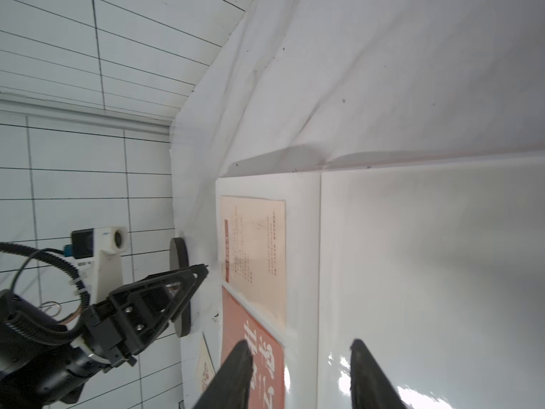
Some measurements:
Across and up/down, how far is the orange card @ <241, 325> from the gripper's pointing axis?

left by 0.064 meters, down by 0.128 meters

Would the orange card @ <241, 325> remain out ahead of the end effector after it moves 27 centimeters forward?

no

